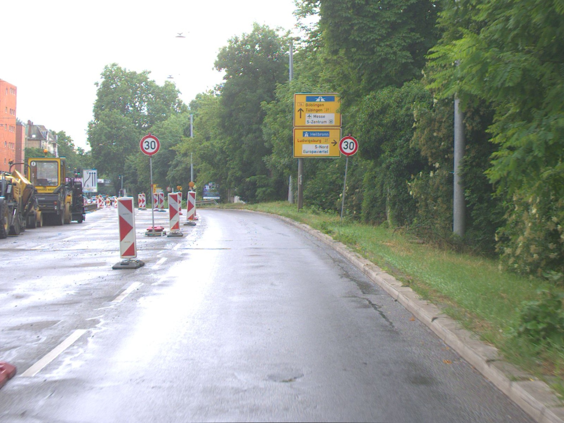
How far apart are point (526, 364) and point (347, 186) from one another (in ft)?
177

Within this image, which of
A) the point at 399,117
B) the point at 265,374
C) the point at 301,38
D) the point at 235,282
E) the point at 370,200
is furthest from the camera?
the point at 301,38

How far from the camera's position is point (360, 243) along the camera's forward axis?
26045 mm

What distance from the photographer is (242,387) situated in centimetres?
885

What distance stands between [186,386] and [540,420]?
2630 mm

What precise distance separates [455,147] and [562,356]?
23648 mm

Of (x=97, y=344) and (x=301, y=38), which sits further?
(x=301, y=38)

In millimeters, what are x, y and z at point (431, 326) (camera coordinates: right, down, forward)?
(1553, 1187, 12547)

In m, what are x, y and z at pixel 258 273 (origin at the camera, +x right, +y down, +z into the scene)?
(-0.38, 0.98, 19.32)

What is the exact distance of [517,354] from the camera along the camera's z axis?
9323 millimetres

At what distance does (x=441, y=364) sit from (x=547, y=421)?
8.33 ft

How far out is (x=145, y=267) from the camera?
2152 cm

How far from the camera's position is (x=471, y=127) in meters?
31.9

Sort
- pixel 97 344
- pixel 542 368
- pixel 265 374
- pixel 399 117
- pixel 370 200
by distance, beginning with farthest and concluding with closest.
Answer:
pixel 370 200 > pixel 399 117 > pixel 97 344 > pixel 265 374 > pixel 542 368

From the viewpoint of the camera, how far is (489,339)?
10.6m

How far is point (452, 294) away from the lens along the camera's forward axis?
14.7m

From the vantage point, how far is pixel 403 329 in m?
12.2

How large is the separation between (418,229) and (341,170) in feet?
107

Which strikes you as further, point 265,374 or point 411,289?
point 411,289

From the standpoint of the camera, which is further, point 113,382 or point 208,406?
point 113,382

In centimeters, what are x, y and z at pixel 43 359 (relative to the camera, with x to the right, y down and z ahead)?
(-188, 116, 956)

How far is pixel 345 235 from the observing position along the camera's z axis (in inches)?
1166

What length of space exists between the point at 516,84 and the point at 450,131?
21.0 m
